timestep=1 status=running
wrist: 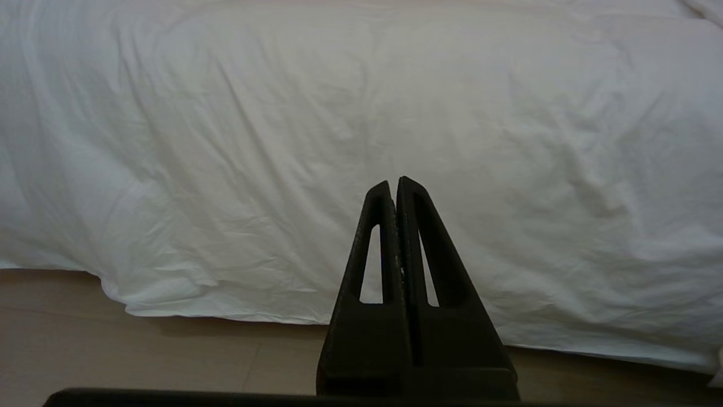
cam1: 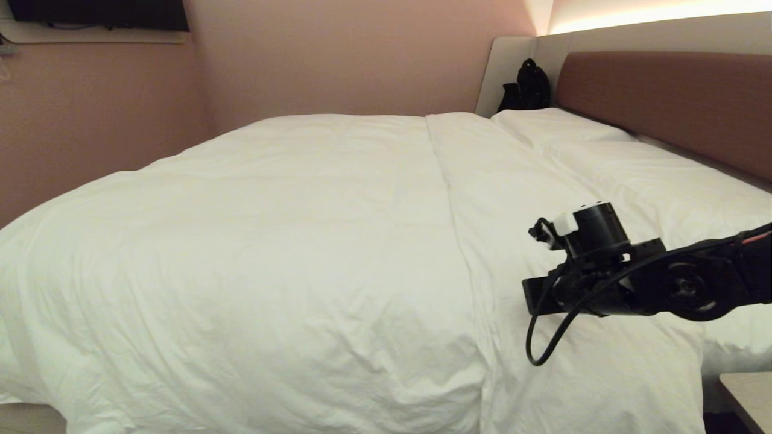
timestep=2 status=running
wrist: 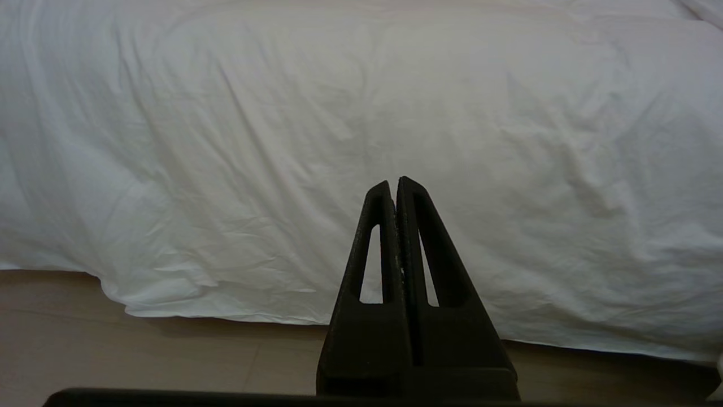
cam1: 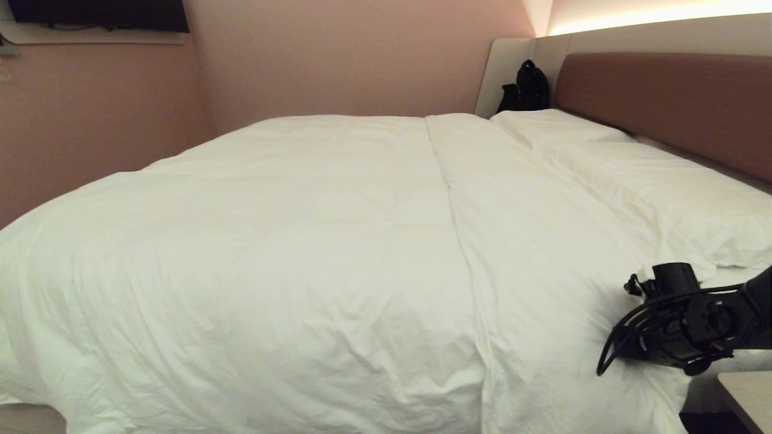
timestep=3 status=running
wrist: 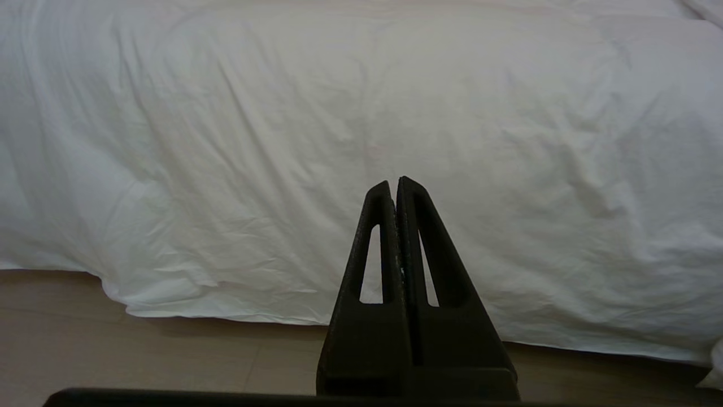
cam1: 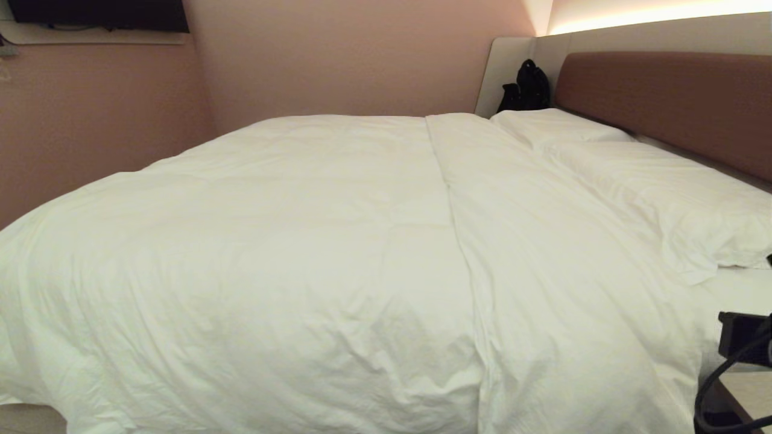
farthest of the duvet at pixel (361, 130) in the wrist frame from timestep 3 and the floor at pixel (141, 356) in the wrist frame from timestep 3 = the floor
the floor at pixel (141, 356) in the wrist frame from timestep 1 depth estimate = 753 millimeters
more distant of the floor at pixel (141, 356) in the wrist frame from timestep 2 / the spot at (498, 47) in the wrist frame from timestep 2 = the floor at pixel (141, 356) in the wrist frame from timestep 2
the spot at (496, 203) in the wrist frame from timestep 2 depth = 471 millimeters
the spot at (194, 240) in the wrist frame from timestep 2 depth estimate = 551 millimeters
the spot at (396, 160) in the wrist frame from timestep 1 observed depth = 471 millimeters
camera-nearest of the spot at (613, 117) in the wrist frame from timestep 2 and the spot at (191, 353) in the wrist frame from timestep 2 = the spot at (613, 117) in the wrist frame from timestep 2
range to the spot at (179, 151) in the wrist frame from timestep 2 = 499 millimeters
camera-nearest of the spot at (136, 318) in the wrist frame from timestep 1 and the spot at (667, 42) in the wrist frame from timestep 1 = the spot at (667, 42) in the wrist frame from timestep 1
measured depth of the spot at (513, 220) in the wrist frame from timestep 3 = 476 millimeters
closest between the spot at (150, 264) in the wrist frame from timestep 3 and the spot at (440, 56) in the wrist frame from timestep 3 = the spot at (440, 56) in the wrist frame from timestep 3
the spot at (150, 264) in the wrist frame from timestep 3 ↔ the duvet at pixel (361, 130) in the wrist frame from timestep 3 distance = 400 millimeters
